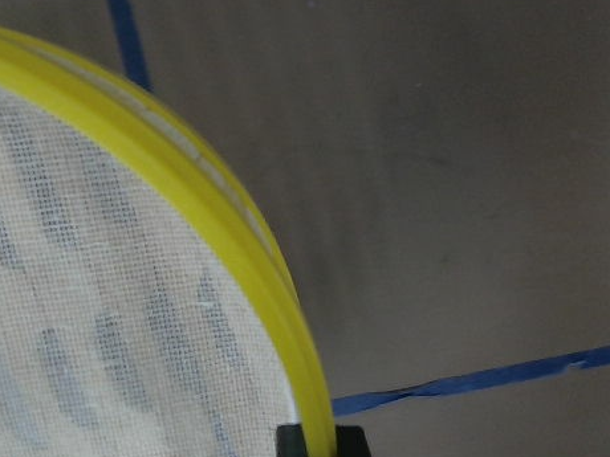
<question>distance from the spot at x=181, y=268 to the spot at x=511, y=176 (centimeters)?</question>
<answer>20 centimetres</answer>
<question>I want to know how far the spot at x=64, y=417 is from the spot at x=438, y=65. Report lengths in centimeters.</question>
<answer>22 centimetres</answer>
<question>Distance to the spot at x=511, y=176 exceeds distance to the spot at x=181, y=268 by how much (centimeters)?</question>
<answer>14 centimetres</answer>
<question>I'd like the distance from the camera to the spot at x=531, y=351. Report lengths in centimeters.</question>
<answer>32 centimetres</answer>
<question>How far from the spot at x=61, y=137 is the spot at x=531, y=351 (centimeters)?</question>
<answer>25 centimetres</answer>
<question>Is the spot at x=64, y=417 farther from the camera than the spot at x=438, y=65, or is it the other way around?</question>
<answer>the spot at x=438, y=65</answer>
